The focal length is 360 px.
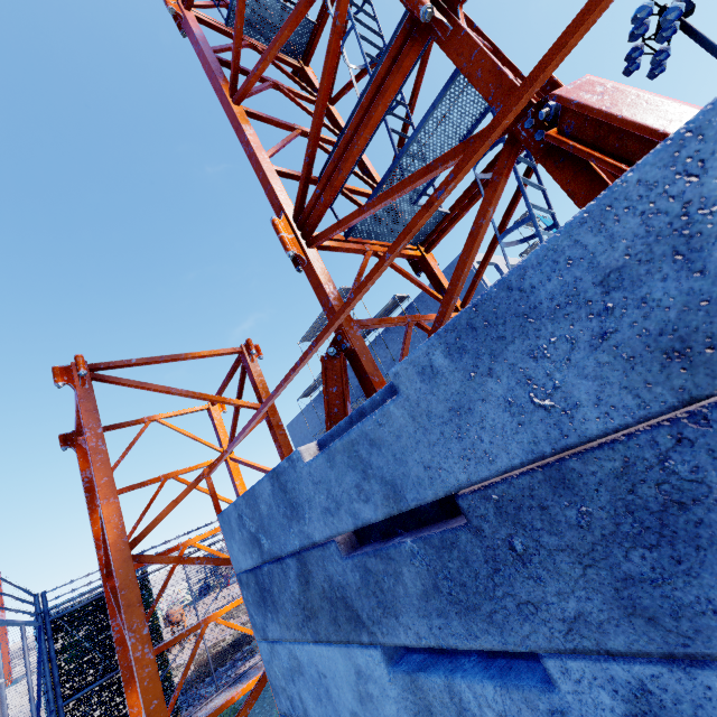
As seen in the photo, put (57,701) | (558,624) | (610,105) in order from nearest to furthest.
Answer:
(558,624)
(610,105)
(57,701)

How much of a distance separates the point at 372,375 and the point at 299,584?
1.90 metres

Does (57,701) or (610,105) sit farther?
(57,701)

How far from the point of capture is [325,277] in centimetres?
400

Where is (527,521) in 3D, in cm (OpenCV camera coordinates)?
(51, 49, 108)

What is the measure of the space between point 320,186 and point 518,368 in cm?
341

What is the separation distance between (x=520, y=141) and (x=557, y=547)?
94.5 inches

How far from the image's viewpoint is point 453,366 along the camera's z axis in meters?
1.20

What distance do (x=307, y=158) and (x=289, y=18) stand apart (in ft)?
4.79

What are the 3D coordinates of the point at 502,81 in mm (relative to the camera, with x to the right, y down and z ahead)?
(919, -1770, 2289)

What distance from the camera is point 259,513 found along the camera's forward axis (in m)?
2.50

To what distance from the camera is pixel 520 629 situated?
3.74 ft

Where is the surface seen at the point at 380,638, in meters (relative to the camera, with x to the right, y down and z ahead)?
(0.10, 1.31, 1.67)

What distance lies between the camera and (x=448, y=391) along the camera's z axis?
1224mm

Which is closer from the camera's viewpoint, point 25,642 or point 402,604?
point 402,604

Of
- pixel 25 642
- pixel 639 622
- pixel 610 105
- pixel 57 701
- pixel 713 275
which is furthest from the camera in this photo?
pixel 57 701

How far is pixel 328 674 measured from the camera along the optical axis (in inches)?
81.7

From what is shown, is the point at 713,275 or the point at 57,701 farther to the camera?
the point at 57,701

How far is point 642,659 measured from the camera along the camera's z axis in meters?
0.90

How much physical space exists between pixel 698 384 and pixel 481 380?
499mm

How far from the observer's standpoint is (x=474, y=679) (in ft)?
4.26

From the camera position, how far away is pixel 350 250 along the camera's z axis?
471cm

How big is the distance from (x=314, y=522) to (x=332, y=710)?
3.83ft
